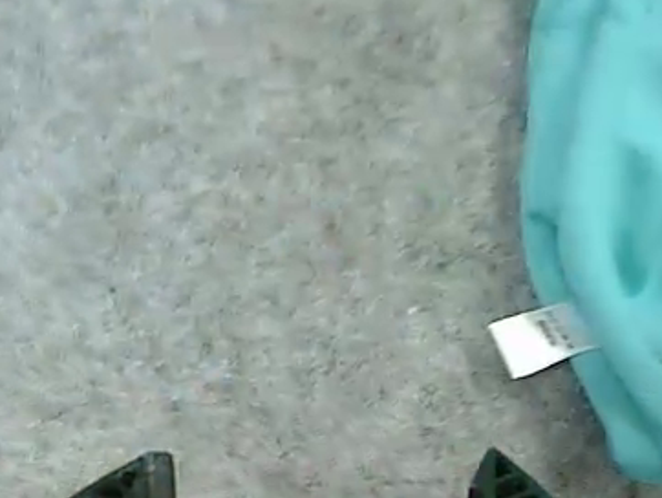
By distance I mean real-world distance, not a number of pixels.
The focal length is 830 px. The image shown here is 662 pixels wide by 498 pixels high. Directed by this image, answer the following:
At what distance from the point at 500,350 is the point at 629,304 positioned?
3.3 cm

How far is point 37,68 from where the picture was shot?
18.2cm

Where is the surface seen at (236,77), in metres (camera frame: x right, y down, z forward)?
(-0.021, -0.038, 0.186)

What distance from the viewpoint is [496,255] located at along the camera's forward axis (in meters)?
0.20

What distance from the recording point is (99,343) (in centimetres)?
18.7

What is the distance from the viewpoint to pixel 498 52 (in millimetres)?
192

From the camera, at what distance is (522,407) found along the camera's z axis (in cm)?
19.7

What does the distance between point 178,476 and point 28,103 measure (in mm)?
92

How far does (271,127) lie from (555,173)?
6.0 centimetres

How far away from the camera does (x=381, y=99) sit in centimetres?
19.0

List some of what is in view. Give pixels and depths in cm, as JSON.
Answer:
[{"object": "small white tag", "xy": [542, 339], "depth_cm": 18.8}]

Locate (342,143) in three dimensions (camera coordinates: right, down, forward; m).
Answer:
(0.002, -0.023, 0.190)

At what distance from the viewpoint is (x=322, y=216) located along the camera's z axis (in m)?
0.19

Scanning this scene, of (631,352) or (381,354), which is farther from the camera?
(381,354)

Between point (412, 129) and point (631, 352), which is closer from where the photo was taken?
point (631, 352)

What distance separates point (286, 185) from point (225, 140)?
0.055 feet

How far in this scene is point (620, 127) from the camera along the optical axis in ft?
0.56
